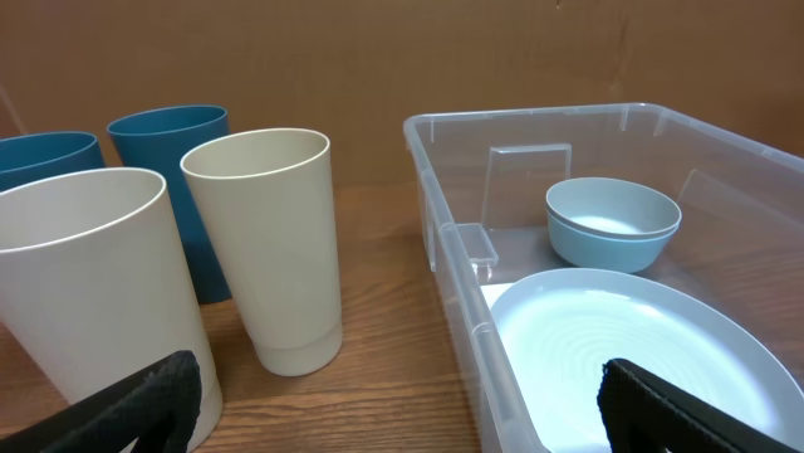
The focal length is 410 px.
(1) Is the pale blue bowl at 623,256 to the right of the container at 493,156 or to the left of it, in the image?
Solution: Right
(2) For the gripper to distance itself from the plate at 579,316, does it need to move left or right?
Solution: Left
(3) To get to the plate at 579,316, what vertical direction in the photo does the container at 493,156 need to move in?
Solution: Down
